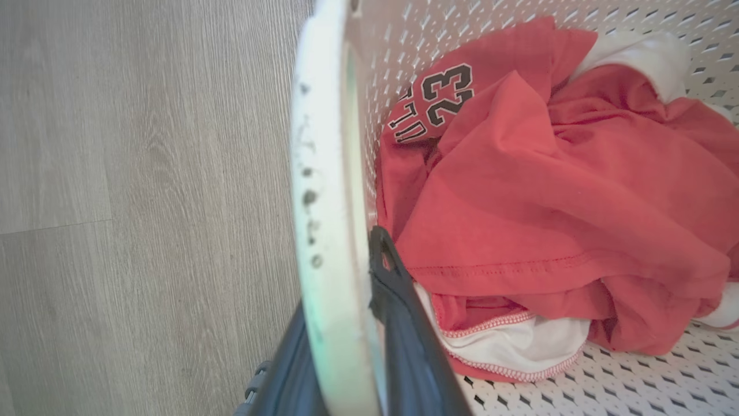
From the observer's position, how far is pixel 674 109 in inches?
6.78

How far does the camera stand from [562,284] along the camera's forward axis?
14.9 cm

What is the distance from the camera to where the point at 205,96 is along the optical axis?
35.4 centimetres

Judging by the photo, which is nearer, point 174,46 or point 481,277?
point 481,277

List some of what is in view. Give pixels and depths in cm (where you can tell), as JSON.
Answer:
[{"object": "white side handle", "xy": [323, 173]}, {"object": "red jersey", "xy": [520, 173], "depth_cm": 13.3}]

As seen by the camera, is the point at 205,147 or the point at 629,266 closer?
the point at 629,266

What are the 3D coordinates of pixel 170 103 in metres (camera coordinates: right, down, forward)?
(-0.252, -0.121, 0.352)

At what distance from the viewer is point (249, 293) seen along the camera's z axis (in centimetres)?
35.6

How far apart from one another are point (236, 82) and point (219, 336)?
1.069 ft

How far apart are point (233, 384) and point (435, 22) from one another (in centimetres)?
44.5

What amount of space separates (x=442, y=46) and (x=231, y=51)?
1.008 feet

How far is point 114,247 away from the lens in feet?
1.145

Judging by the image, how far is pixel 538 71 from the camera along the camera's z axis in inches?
6.20

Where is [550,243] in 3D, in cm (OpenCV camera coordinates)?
(9.8, 2.4, 15.0)

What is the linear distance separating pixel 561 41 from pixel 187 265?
43.3 cm

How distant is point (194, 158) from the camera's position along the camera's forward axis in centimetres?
35.3

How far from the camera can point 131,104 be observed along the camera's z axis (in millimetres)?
349

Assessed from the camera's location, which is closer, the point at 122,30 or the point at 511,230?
the point at 511,230
